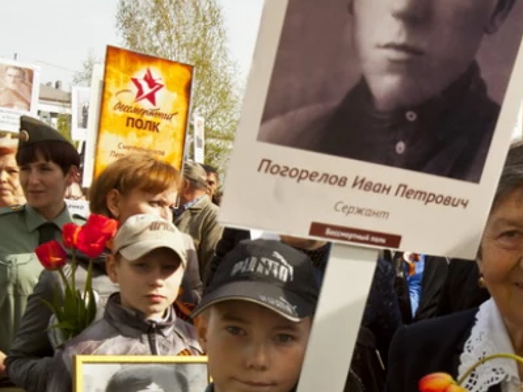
> How far away from the viewer does the black baseball cap sit in feet? Round it.
5 feet
> Tell me the distance between the camera and the framed photo of soldier at 404,3. Measure in feet. Round it.
4 feet
> The surface at 392,19 is how far from the camera in feet? Round it.
4 feet
> does the surface at 361,156 exceed 2 feet in distance from the camera
yep
